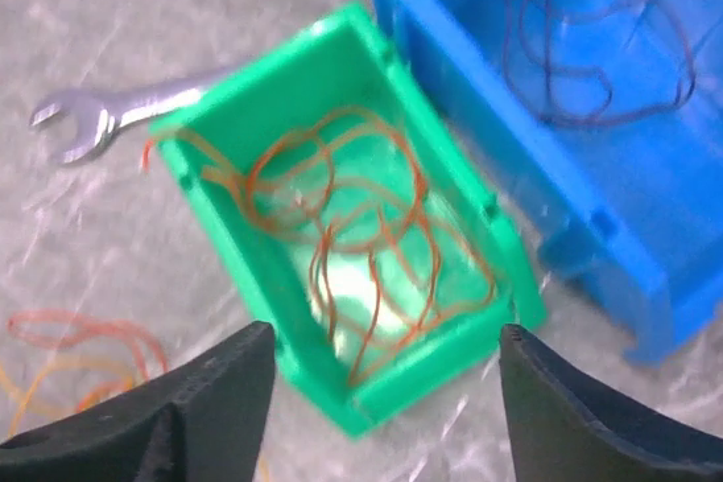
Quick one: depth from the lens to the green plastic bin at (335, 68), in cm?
About 30.1 centimeters.

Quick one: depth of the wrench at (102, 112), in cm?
About 35.3 centimeters.

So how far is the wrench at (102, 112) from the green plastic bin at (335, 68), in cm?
About 16.1 centimeters.

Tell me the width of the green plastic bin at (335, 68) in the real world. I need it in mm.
About 118 millimeters.

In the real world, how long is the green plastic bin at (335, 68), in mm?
About 184 millimeters.

